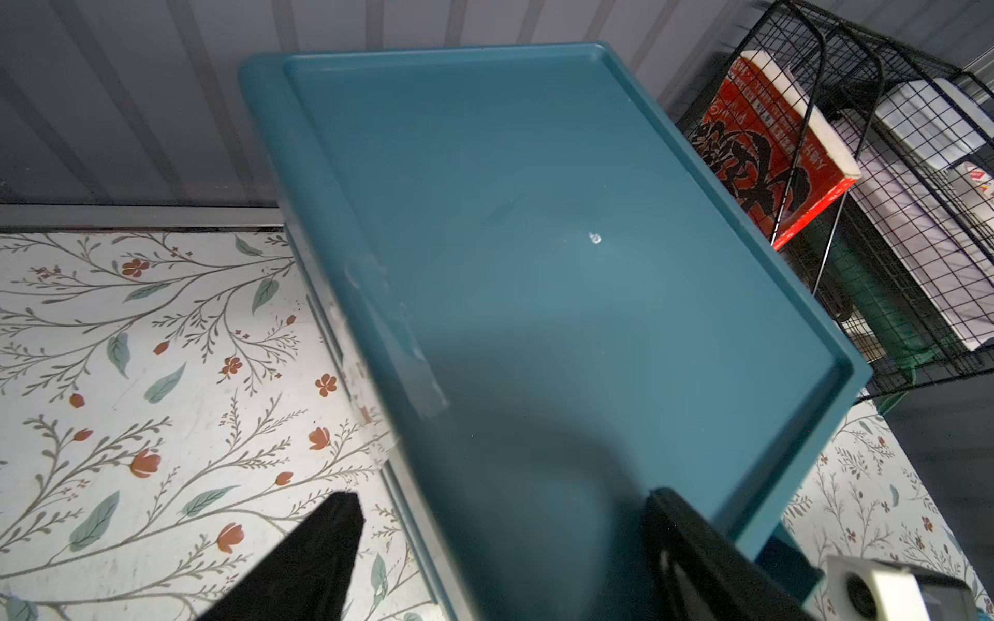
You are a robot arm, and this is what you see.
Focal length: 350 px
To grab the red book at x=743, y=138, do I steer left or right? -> Looks like right.
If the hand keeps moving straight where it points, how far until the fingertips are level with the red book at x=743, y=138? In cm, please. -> That'd be 28.6 cm.
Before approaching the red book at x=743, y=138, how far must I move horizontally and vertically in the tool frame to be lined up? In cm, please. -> The gripper should go 22.6 cm right and 7.5 cm up.
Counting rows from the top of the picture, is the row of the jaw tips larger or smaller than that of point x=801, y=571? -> The row number is smaller for the jaw tips.
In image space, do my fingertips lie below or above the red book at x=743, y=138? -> The fingertips appear below the red book at x=743, y=138 in the photo.
